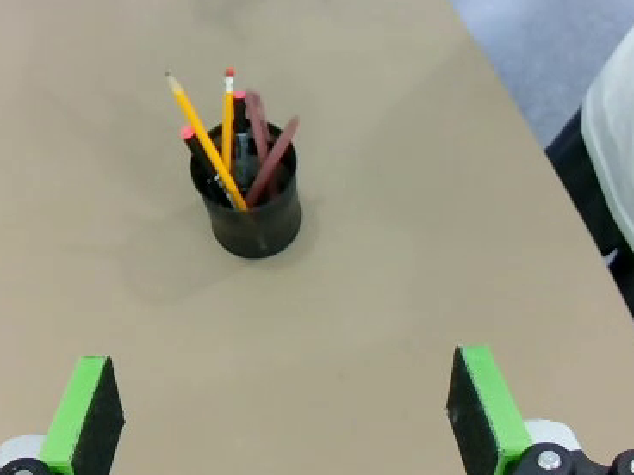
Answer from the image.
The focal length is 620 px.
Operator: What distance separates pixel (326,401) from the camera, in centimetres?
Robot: 49.6 centimetres from the camera.
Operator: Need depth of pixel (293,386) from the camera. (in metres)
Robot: Maybe 0.501 metres.
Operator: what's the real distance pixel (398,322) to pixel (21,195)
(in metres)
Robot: Estimated: 0.382 metres.
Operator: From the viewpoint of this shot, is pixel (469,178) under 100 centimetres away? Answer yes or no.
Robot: Yes
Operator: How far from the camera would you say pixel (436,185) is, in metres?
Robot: Pixel (436,185) sits about 0.572 metres away.
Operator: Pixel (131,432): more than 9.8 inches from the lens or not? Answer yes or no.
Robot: Yes
